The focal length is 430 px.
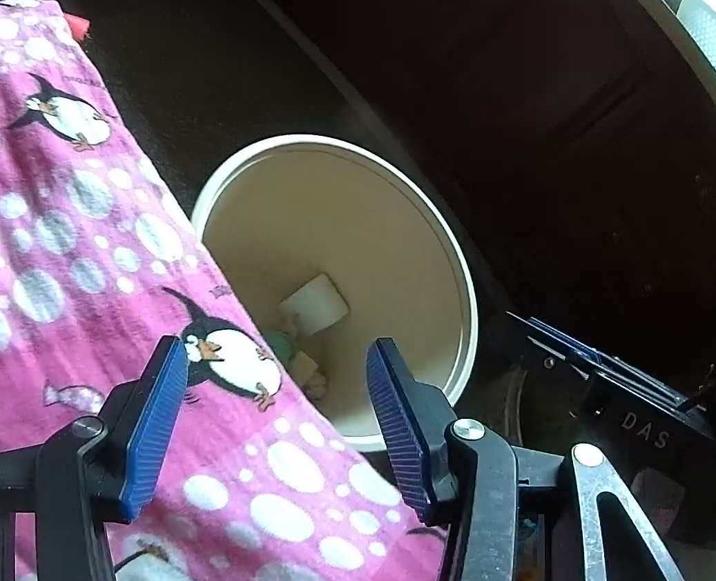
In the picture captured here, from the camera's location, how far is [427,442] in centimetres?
8.1

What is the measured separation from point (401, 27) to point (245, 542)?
3.543 feet

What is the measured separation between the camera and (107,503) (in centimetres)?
5.8

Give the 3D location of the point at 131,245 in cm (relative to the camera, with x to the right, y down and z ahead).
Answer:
(-9.5, -1.8, 16.1)

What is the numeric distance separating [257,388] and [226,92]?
3.171ft

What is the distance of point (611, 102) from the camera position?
70.4 cm

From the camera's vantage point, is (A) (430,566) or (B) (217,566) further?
(A) (430,566)

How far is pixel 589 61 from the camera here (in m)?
0.689

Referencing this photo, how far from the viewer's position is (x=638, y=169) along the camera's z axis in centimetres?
73.7

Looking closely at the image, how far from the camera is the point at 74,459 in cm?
6.1

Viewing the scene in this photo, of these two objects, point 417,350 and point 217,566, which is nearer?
point 217,566

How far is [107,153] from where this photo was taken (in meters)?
0.169

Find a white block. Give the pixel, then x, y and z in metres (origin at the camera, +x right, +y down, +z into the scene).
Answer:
(316,303), at (-0.052, 0.017, 0.532)

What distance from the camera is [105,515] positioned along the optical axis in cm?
5.9

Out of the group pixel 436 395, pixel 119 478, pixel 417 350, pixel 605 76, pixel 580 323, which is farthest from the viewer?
pixel 580 323

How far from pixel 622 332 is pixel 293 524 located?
105.9 cm

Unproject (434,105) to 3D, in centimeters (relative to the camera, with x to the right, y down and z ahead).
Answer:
(20.5, -44.9, 98.0)

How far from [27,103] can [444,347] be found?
38.8 cm
